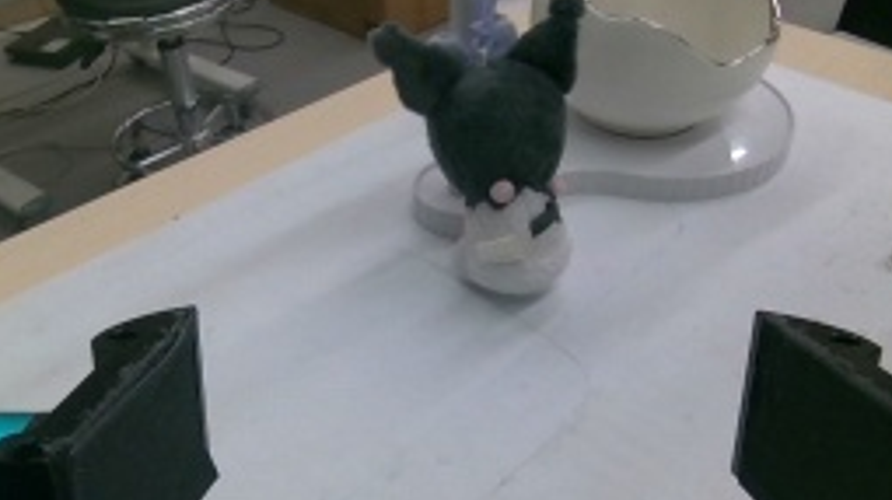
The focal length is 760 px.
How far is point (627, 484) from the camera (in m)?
0.286
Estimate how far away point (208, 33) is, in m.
2.145
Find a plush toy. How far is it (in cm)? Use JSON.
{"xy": [487, 99], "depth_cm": 31.4}
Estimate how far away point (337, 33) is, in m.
2.116
